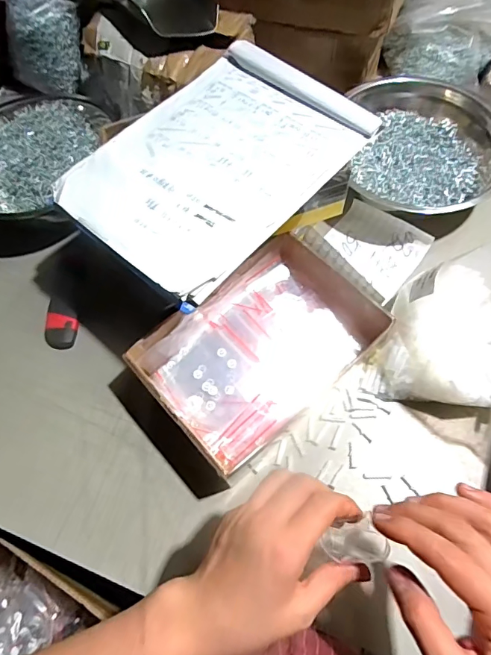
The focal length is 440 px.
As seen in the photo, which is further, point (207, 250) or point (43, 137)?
point (43, 137)

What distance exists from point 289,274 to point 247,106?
203 mm

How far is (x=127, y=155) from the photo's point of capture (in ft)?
1.572

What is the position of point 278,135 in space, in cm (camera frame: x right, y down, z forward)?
(3.6, -20.9, 47.8)

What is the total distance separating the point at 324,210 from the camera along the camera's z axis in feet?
1.717

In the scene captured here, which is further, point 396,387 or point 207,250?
point 396,387

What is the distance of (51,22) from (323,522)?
2.563ft

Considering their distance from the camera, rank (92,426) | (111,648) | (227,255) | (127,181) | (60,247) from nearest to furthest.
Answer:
(111,648) → (227,255) → (127,181) → (92,426) → (60,247)

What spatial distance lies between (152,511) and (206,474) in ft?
0.228

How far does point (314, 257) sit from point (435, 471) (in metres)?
0.278

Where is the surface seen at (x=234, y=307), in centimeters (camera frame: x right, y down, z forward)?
(-1.3, -2.4, 53.9)

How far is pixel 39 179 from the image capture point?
63.2 cm

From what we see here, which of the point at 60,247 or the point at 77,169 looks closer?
the point at 77,169

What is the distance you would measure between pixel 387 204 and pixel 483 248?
0.141m

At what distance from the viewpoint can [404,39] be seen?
699 mm

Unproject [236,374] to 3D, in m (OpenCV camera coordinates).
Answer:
(-0.011, 0.054, 0.503)

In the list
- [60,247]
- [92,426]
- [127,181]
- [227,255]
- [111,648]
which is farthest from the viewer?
[60,247]

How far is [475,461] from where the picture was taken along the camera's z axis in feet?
1.582

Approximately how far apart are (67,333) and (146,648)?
1.216ft

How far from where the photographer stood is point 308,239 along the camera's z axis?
522mm

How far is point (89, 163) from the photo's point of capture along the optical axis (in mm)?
472

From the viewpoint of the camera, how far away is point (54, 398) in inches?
20.96

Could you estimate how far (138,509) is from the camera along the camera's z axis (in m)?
0.479
